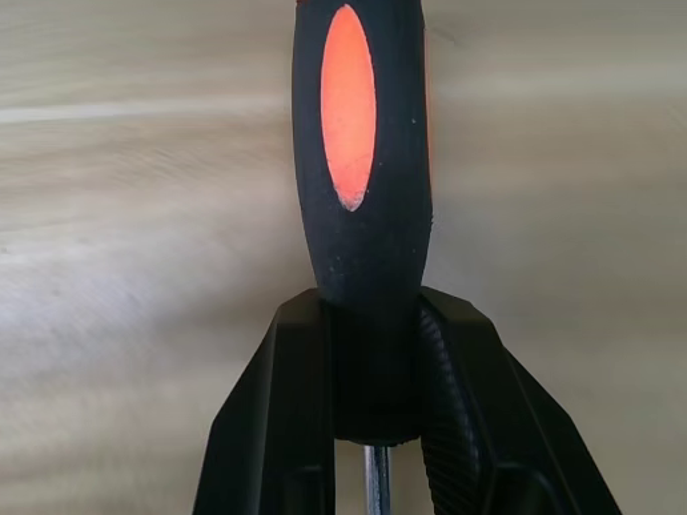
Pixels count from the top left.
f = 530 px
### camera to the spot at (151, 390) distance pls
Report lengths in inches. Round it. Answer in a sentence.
The camera sees the spot at (151, 390) at a depth of 4 in.

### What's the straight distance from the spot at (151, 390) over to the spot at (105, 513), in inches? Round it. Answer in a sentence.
Measured point to point, the spot at (151, 390) and the spot at (105, 513) are 1 in apart.

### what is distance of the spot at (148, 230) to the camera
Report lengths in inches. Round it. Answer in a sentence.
The z-distance from the camera to the spot at (148, 230) is 4 in.

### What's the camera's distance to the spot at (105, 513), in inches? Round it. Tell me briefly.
The scene depth at the spot at (105, 513) is 4 in.

